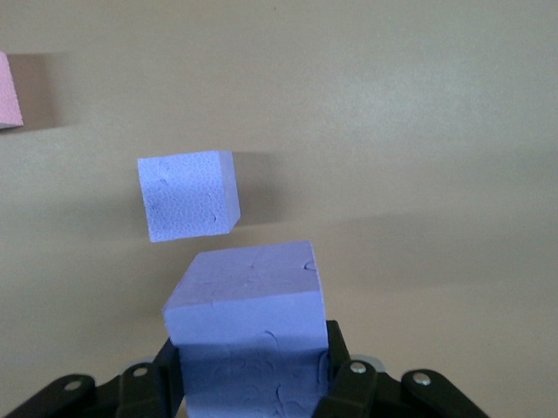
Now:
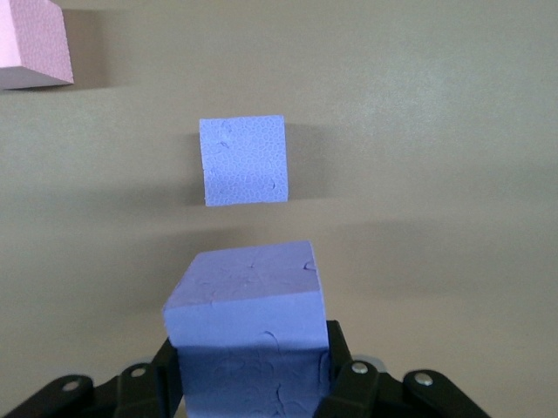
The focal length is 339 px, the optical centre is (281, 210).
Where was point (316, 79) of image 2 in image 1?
[259, 108]
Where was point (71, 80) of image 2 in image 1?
[21, 122]
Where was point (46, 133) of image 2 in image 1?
[0, 175]
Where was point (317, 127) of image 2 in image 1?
[264, 154]
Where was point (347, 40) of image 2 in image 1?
[287, 68]
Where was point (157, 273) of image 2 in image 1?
[119, 305]
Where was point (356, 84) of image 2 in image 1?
[299, 110]
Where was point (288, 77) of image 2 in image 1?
[232, 108]
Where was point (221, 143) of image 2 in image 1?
[160, 180]
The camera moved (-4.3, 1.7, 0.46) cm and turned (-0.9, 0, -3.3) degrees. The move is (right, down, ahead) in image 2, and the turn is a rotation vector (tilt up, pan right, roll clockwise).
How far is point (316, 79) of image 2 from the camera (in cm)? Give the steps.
Match in image 1: (259, 108)
Lens distortion: small
Corrected for the turn = (259, 108) rotated by (0.9, 0, 3.3) degrees = (265, 101)
Disparity in x = 265 − 316 = -51 px
Pixels from centre = 265 − 281 = -16 px
Depth = (focal length × move right − pixels from centre × move ahead) / disparity = (339 × (-4.3) − (-16) × 0.46) / (-51) = (-1457.7 − (-7.36)) / (-51) = -1450.34 / (-51) = 28.4 cm
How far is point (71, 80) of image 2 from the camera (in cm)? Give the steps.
Match in image 1: (21, 122)
Lens distortion: small
Corrected for the turn = (21, 122) rotated by (0.9, 0, 3.3) degrees = (25, 101)
Disparity in x = 25 − 71 = -46 px
Pixels from centre = 25 − 281 = -256 px
Depth = (focal length × move right − pixels from centre × move ahead) / disparity = (339 × (-4.3) − (-256) × 0.46) / (-46) = (-1457.7 − (-117.76)) / (-46) = -1339.94 / (-46) = 29.1 cm
